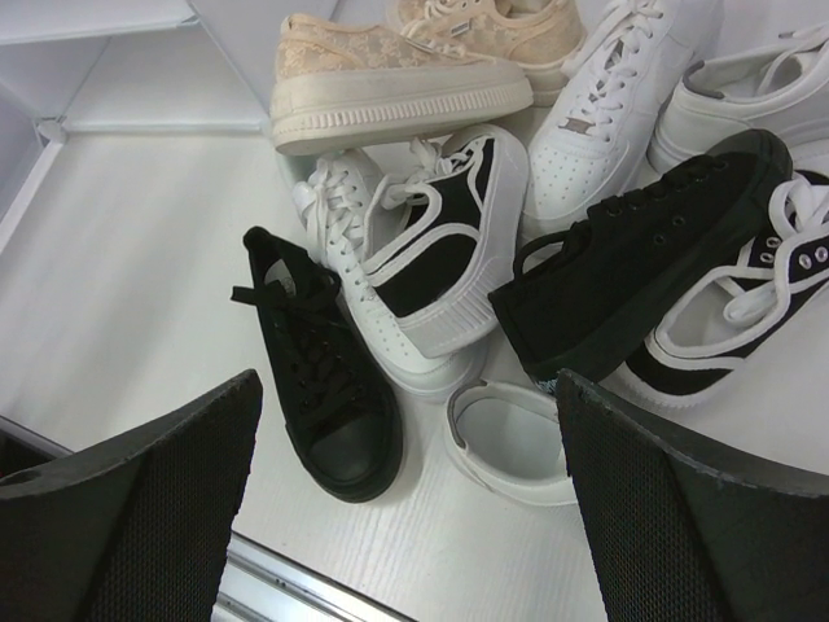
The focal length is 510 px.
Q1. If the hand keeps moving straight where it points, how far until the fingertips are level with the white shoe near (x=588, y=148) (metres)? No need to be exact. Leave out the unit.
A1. 0.26

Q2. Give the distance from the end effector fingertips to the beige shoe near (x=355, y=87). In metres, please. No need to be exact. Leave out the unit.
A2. 0.26

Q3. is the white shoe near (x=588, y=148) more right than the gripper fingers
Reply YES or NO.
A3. YES

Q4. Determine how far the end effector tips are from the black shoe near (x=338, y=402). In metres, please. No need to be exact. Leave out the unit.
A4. 0.24

